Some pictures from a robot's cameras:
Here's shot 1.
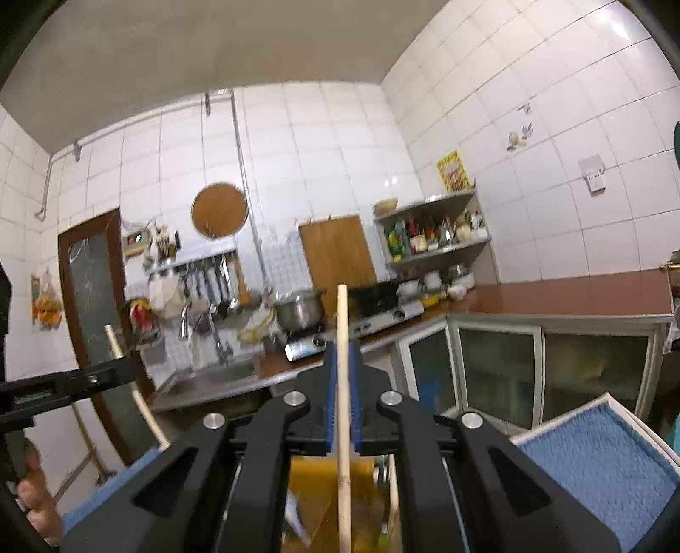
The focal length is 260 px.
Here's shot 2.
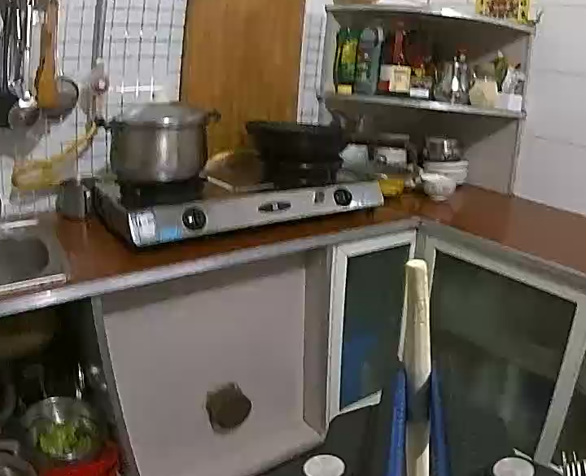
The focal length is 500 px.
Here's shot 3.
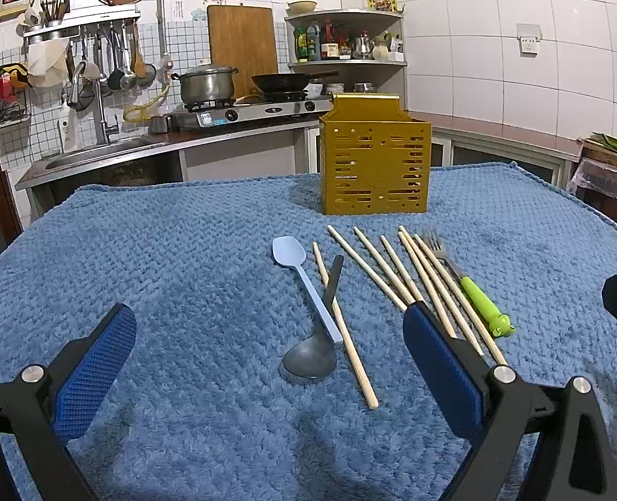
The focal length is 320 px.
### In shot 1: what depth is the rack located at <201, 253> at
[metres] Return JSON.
{"answer_m": 1.36}

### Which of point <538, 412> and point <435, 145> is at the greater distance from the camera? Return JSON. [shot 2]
{"answer": "point <435, 145>"}

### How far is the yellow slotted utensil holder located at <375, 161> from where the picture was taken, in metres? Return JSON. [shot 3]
{"answer_m": 0.42}

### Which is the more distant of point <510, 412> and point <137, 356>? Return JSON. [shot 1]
{"answer": "point <137, 356>"}

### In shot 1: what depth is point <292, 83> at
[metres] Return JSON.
{"answer_m": 1.70}

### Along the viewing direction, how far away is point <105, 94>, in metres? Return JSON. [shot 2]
{"answer_m": 1.30}

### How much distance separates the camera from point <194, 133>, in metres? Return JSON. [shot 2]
{"answer_m": 1.15}

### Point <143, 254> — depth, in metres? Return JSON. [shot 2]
{"answer_m": 1.04}

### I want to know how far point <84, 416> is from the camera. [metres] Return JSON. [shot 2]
{"answer_m": 1.14}

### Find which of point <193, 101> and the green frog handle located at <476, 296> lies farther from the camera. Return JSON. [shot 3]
{"answer": "point <193, 101>"}

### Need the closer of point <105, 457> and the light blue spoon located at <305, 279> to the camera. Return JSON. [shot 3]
{"answer": "point <105, 457>"}

